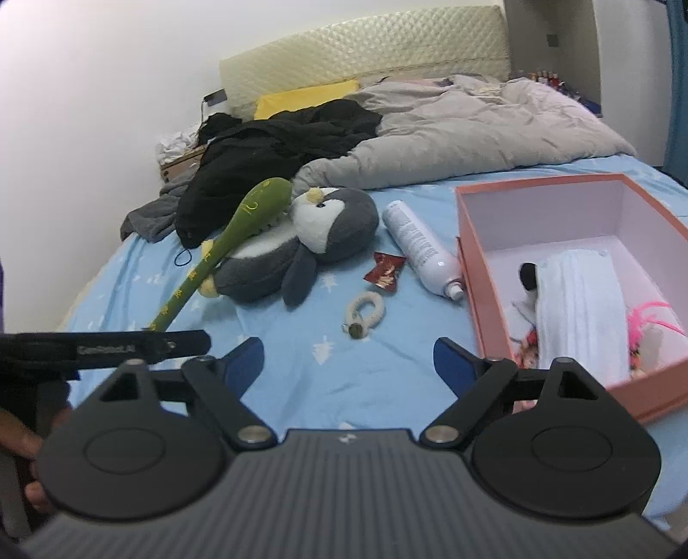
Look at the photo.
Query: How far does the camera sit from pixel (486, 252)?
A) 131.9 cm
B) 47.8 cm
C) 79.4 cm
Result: B
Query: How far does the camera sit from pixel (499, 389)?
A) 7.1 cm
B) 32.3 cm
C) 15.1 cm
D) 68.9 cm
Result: A
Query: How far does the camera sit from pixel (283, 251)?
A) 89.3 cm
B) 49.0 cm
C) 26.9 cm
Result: B
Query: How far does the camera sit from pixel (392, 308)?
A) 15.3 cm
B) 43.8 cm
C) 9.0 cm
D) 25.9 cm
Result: B
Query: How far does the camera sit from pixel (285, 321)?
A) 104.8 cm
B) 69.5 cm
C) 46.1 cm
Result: C
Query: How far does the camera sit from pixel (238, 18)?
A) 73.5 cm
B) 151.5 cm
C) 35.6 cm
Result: B
